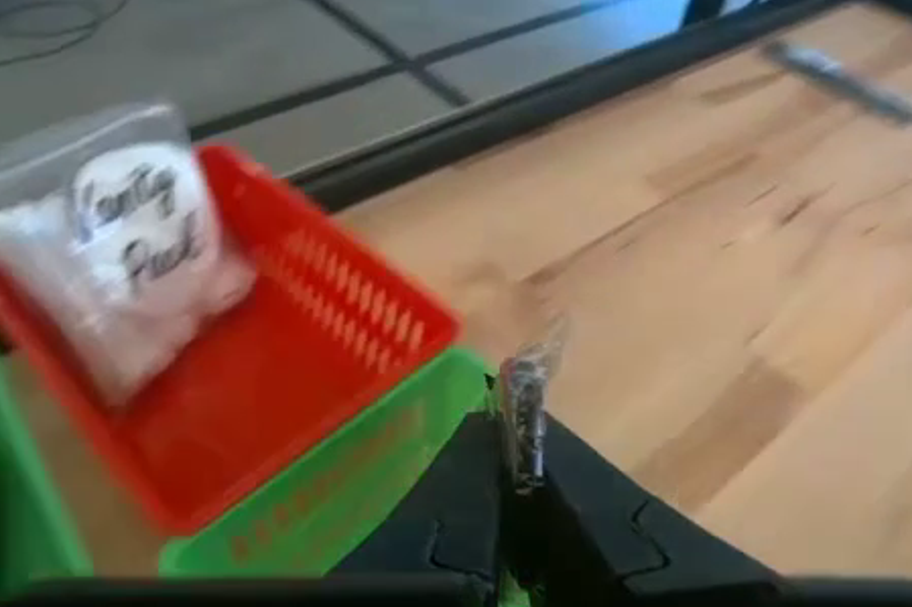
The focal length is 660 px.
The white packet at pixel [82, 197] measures 8.1 centimeters across.
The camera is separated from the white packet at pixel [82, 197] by 22.8 centimeters.
